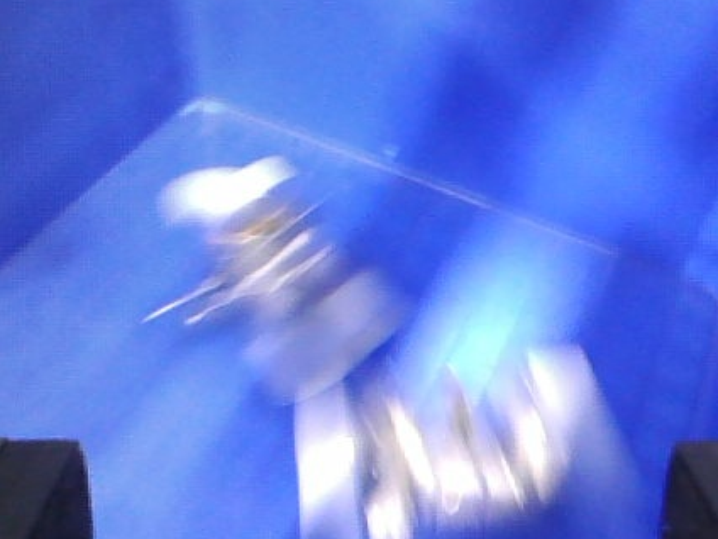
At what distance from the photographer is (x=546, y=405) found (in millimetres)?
332

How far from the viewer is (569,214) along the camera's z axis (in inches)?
15.76

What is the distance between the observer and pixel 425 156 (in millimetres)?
415

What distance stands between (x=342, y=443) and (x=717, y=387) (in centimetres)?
15.9

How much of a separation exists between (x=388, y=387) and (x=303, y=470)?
0.167ft

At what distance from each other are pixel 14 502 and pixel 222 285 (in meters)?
0.27

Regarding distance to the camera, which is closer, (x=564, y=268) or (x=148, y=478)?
(x=148, y=478)

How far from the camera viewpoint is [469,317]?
1.218 feet

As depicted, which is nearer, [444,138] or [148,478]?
[148,478]

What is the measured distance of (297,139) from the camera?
1.429ft

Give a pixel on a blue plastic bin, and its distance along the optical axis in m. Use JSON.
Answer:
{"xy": [5, 95], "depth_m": 0.334}

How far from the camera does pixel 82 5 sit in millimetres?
353

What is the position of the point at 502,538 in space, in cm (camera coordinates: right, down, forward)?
(5.2, 9.7, 30.3)

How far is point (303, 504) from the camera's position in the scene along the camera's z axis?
30.3 centimetres

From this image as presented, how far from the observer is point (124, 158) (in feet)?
1.37

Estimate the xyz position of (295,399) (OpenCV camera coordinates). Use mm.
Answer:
(-25, 51, 331)

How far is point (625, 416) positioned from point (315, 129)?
207 mm
